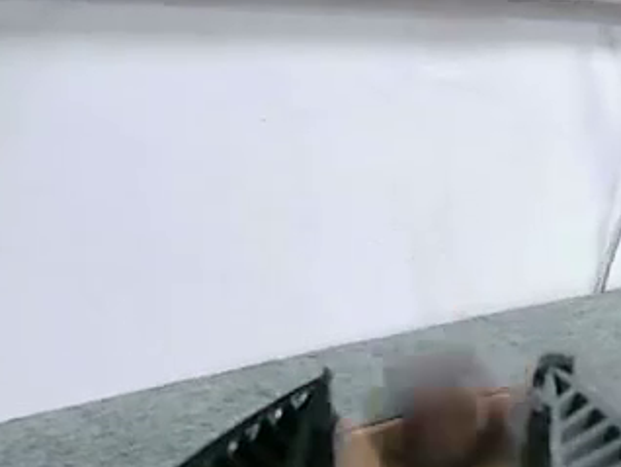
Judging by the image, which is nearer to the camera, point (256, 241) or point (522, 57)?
point (256, 241)

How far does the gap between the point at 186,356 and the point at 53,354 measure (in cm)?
7.9

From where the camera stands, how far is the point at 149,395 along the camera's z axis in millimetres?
517

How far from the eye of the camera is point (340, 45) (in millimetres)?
540

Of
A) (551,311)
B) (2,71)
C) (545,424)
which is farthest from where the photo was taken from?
(551,311)

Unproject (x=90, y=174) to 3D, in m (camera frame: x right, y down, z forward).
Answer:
(-0.116, -0.031, 0.480)

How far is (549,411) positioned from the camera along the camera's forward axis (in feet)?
0.369

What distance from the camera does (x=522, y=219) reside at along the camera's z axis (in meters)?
0.658

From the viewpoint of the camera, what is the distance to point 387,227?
0.593m

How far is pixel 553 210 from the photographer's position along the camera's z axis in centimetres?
67.1

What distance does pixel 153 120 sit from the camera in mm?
490

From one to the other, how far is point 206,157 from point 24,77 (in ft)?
0.349

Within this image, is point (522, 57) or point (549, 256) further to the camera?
point (549, 256)

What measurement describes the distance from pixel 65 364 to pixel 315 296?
162mm

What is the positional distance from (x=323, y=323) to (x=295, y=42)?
0.600 ft

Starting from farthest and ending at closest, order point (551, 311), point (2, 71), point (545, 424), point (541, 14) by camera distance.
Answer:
point (551, 311), point (541, 14), point (2, 71), point (545, 424)

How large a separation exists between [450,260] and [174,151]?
228 millimetres

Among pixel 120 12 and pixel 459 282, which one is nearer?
pixel 120 12

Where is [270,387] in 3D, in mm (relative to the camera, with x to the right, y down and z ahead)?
(-24, 93, 528)

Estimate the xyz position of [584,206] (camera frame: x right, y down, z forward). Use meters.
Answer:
(0.219, -0.022, 0.688)

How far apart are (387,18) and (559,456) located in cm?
47.7

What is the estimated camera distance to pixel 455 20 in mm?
578

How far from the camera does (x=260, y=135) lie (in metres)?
0.527
